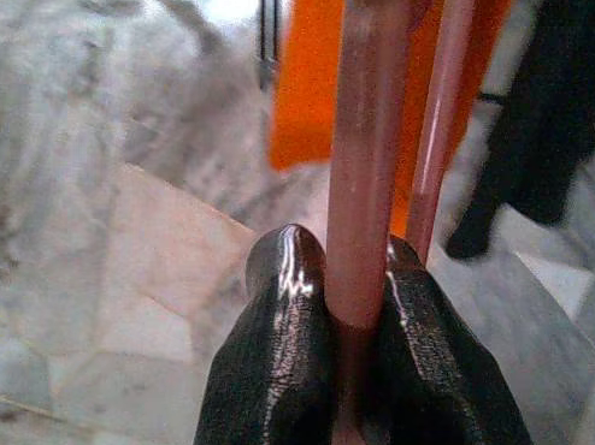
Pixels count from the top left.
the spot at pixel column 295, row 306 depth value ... 3 in
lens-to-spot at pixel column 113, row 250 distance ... 35 in
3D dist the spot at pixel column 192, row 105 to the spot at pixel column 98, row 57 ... 12 in
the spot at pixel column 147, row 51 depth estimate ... 47 in
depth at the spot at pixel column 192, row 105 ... 43 in
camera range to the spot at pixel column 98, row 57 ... 46 in
